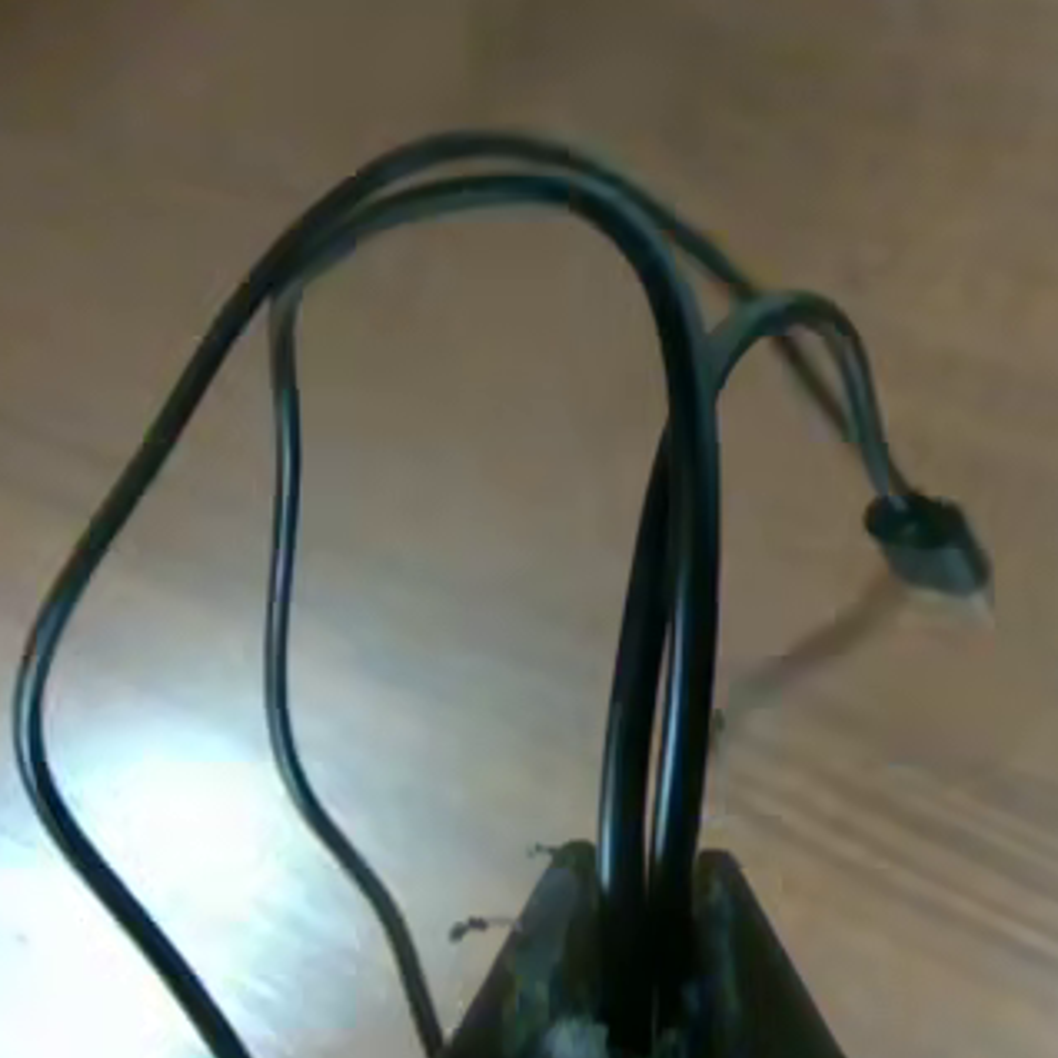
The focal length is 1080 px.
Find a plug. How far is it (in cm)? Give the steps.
Location: (936, 560)
Opposite edges: (865, 528), (988, 559)
Span in the image = √((988 - 865)² + (559 - 528)²) = 127 px
Physical span ≈ 3.8 cm
Distance = focal length × physical span / span in the image = 1080 × 3.8 / 127 = 32.3 cm
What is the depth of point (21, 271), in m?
0.478
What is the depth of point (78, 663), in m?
0.458
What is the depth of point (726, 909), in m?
0.078
